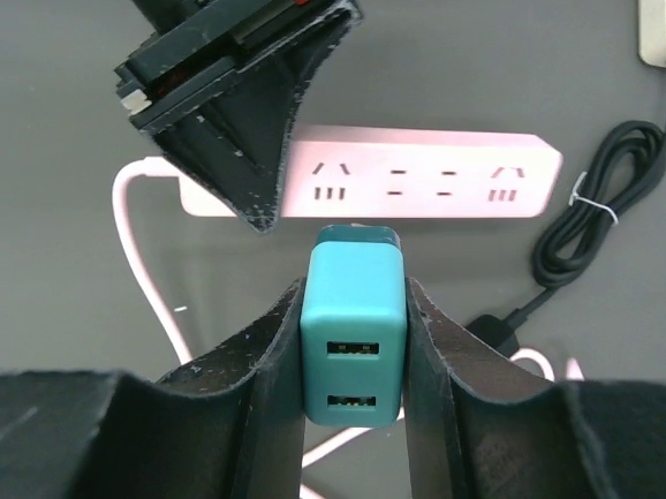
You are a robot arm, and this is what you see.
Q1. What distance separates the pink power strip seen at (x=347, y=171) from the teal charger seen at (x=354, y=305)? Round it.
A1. 5 inches

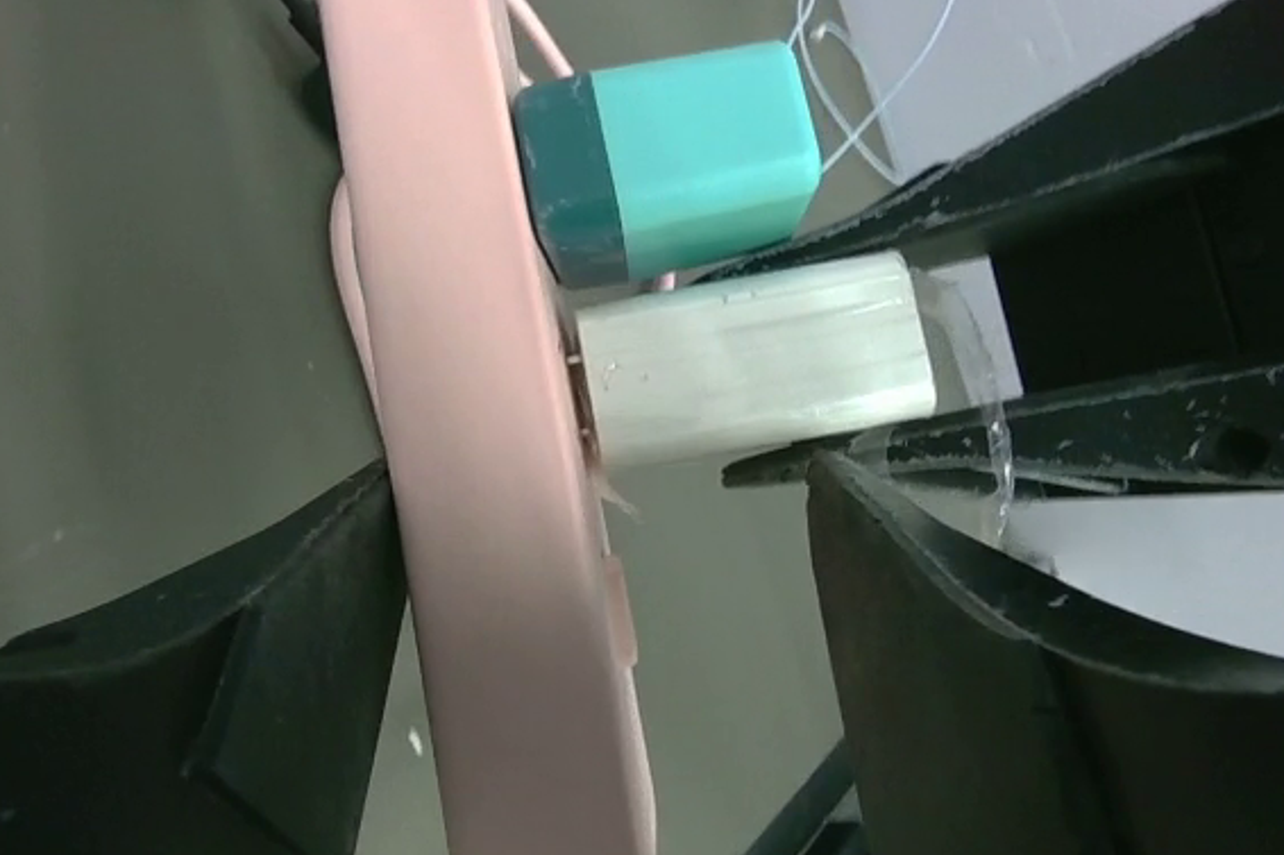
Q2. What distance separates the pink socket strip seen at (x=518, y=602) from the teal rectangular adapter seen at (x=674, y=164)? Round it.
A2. 3 inches

